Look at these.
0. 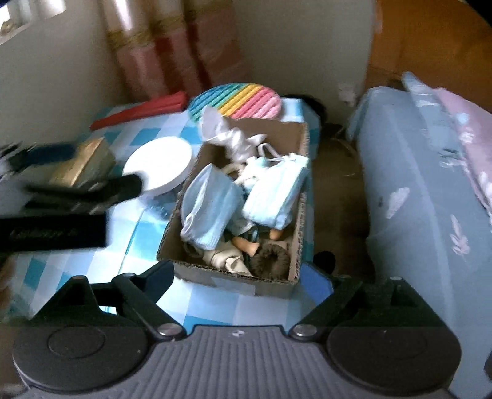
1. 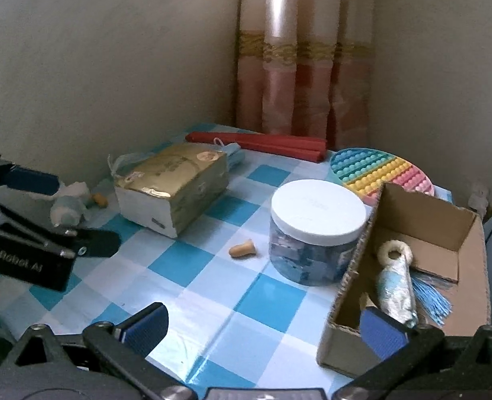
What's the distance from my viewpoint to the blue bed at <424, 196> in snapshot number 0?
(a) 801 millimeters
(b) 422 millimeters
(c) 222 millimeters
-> (b)
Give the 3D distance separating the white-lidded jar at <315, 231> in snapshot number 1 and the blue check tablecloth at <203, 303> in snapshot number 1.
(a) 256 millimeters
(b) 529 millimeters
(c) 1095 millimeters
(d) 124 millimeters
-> (d)
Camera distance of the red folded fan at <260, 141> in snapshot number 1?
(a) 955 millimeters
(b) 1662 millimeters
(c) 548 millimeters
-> (c)
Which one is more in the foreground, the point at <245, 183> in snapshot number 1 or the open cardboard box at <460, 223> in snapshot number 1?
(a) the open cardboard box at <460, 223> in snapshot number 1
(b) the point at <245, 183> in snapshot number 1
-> (a)
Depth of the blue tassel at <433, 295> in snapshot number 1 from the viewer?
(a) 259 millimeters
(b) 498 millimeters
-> (a)
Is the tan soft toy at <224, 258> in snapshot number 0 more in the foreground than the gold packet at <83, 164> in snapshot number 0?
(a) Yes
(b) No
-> (a)
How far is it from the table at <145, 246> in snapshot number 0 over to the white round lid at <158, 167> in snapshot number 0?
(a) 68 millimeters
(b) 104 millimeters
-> (b)
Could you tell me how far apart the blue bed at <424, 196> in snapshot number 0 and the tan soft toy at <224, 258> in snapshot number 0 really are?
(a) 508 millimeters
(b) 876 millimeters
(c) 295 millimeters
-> (a)
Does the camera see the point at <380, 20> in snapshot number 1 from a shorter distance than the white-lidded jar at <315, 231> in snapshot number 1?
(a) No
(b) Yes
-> (a)
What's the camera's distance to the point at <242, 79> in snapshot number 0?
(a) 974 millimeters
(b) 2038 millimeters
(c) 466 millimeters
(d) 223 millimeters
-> (a)
